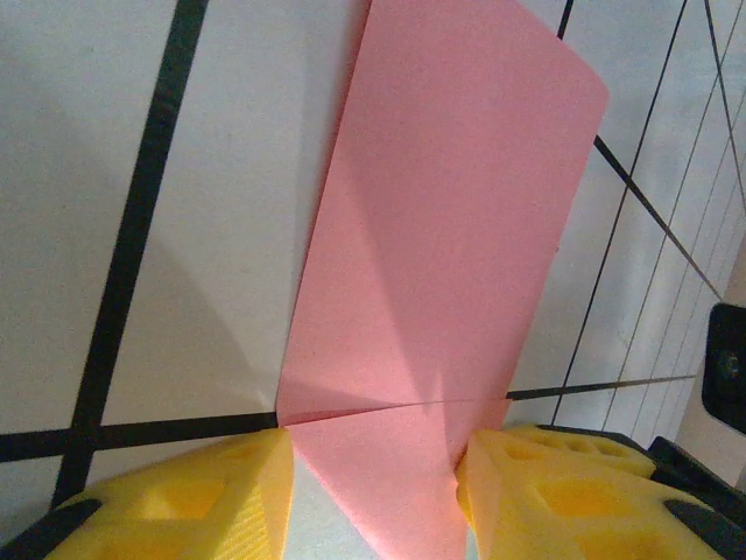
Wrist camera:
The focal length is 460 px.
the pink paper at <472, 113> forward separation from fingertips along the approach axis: 0.050 m.
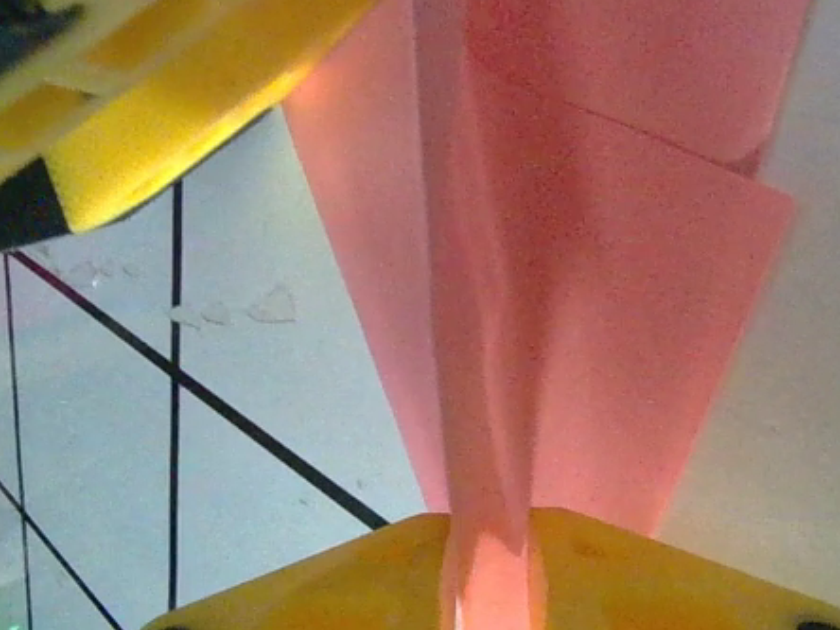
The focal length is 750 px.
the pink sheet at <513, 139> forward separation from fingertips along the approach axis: 0.028 m.
